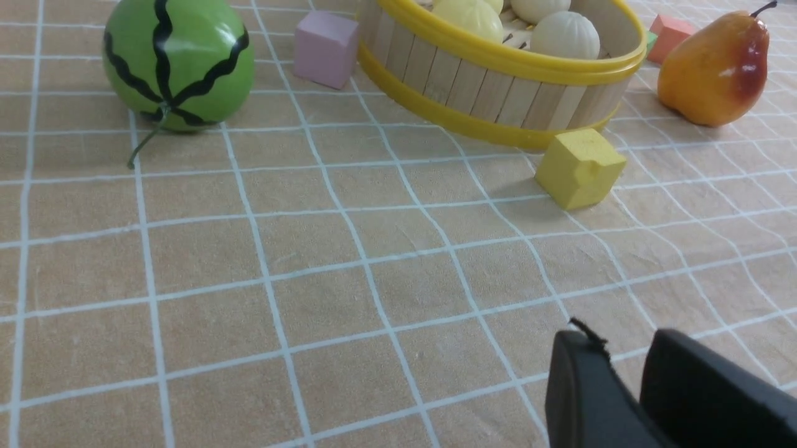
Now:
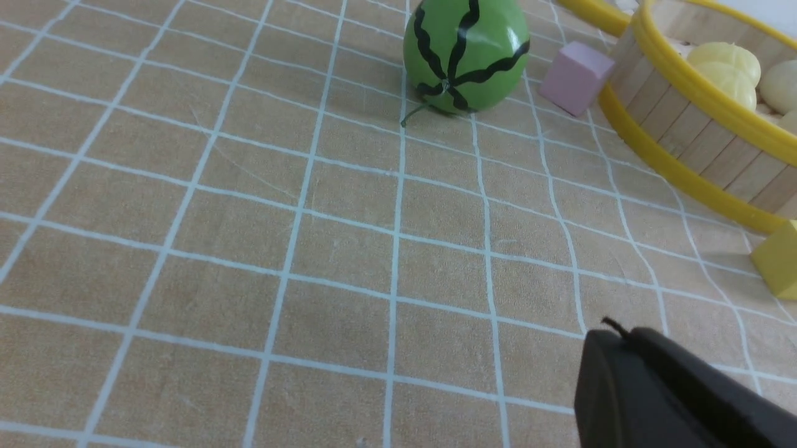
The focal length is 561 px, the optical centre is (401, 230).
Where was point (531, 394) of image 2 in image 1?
[341, 419]
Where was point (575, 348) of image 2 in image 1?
[379, 346]
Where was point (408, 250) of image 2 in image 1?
[171, 312]
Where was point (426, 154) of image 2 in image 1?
[173, 189]
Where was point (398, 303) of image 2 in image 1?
[169, 382]
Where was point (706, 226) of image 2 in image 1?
[488, 163]
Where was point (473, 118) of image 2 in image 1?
[224, 127]
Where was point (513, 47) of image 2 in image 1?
[228, 46]
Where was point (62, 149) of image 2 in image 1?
out of view
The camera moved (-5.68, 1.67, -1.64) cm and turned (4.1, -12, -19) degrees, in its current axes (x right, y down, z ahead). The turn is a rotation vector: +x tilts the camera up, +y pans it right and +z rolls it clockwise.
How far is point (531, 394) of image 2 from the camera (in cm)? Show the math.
In image 1: (341, 419)
Lens distortion: small
With the camera's turn undone = (341, 419) rotated by (-4.1, 12, 19) degrees = (391, 451)
Disparity in x = 391 − 531 = -140 px
Pixels from centre = 391 − 401 = -10 px
Depth = (focal length × move right − pixels from centre × move ahead) / disparity = (561 × (-5.68) − (-10) × (-1.64)) / (-140) = (-3186.48 − 16.4) / (-140) = -3202.88 / (-140) = 22.9 cm
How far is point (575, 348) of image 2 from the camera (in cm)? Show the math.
In image 1: (379, 346)
Lens distortion: small
With the camera's turn undone = (379, 346) rotated by (-4.1, 12, 19) degrees = (451, 395)
Disparity in x = 451 − 575 = -124 px
Pixels from centre = 451 − 401 = 50 px
Depth = (focal length × move right − pixels from centre × move ahead) / disparity = (561 × (-5.68) − 50 × (-1.64)) / (-124) = (-3186.48 − (-82)) / (-124) = -3104.48 / (-124) = 25.0 cm
